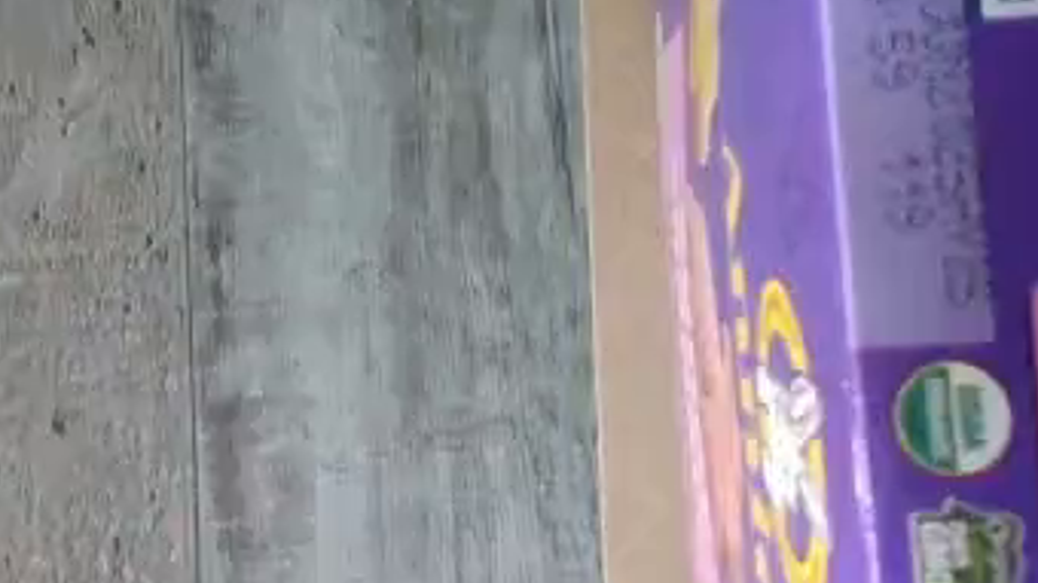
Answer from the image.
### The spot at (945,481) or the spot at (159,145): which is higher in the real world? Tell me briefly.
The spot at (945,481) is higher.

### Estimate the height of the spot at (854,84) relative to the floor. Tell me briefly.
It's 27.3 cm up.

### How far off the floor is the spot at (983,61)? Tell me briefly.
It's 27.4 cm up.

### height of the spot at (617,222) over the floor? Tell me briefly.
It's 7.1 cm up.

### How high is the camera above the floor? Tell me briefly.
It's 43.2 cm up.

